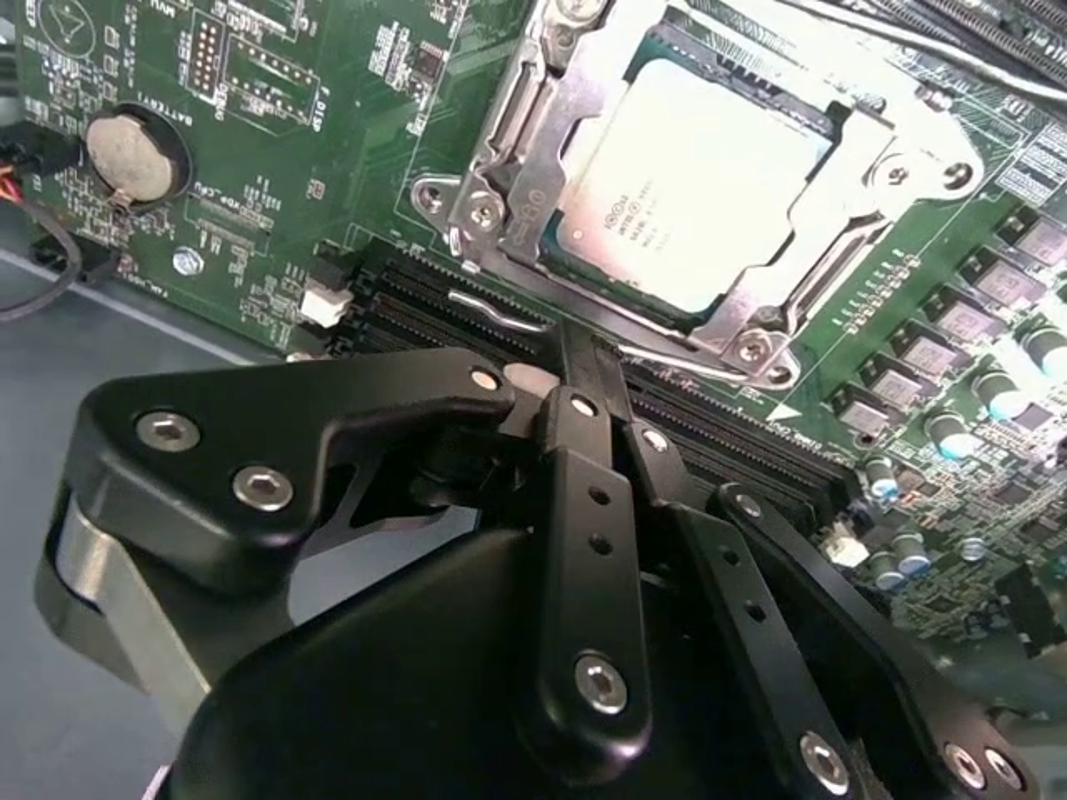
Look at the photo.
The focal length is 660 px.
Query: gripper aperture needed for the cpu?
(A) 1.0 inches
(B) 1.8 inches
Result: (B)
Query: Estimate how far the green motherboard at x=300, y=99 lies from the cpu at x=694, y=185 in the physical scene.
(A) 1.6 inches
(B) 7.4 inches
(C) 15.8 inches
(D) 3.4 inches
Result: (D)
Query: Compute the depth of the green motherboard in camera coordinates.
(A) 10.7 inches
(B) 20.2 inches
(C) 5.7 inches
(D) 38.1 inches
Result: (C)
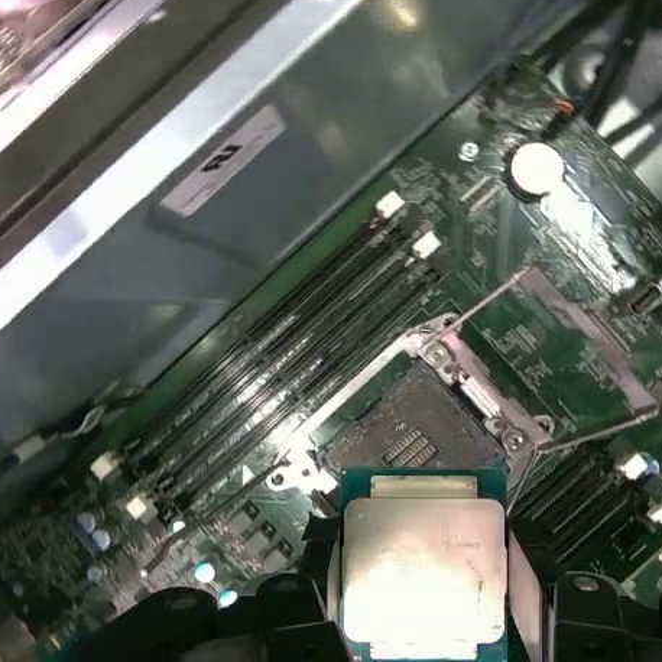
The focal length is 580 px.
Query: gripper aperture needed for the coin cell battery?
Result: 0.9 inches
Query: Compute the depth of the coin cell battery in camera coordinates.
(A) 8.9 inches
(B) 14.1 inches
Result: (A)
